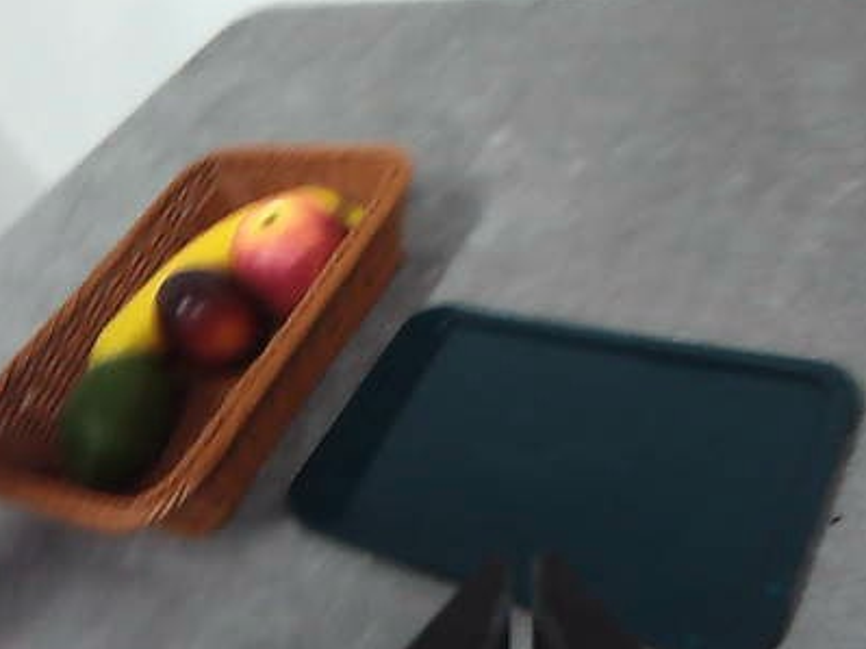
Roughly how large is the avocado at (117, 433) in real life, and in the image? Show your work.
Real size ≈ 7.3 cm
Opposite edges: (117, 359), (117, 489)
Size in pixels = 489 − 359 = 130 px
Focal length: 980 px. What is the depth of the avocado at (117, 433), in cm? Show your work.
Distance from the camera = focal length × real size ÷ size in pixels = 980 × 7.3 ÷ 130 = 55.0 cm
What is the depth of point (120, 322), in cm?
59.9
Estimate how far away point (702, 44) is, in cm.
70.1
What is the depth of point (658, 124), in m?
0.653
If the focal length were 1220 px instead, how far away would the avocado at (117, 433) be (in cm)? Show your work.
Distance from the camera = focal length × real size ÷ size in pixels = 1220 × 7.3 ÷ 130 = 68.5 cm
